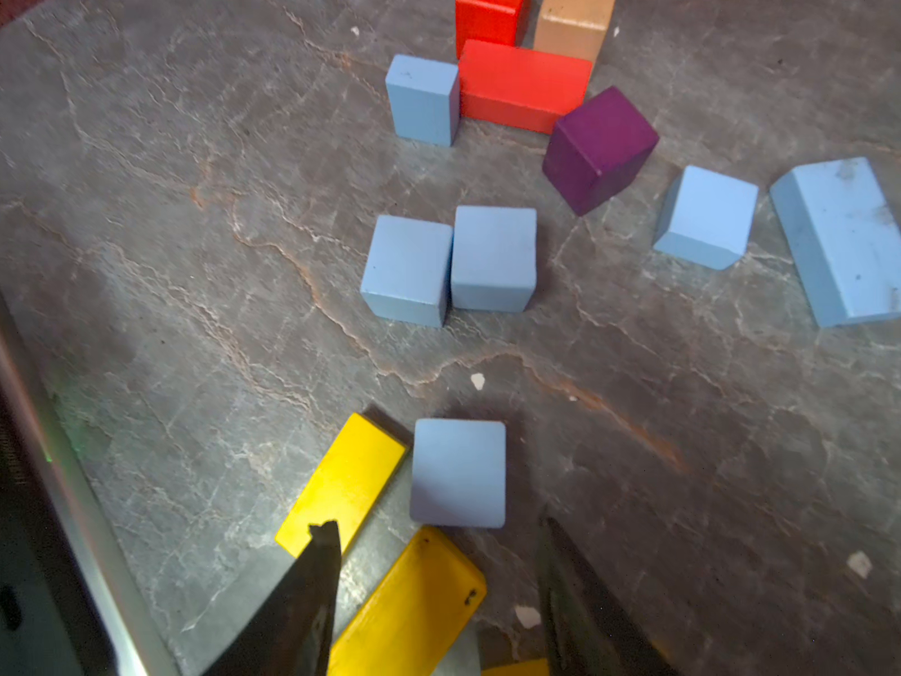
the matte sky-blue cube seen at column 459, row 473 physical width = 3.0 cm
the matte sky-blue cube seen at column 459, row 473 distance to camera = 12.0 cm
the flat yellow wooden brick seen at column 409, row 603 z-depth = 12.5 cm
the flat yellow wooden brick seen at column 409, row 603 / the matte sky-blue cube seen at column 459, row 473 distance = 4.5 cm
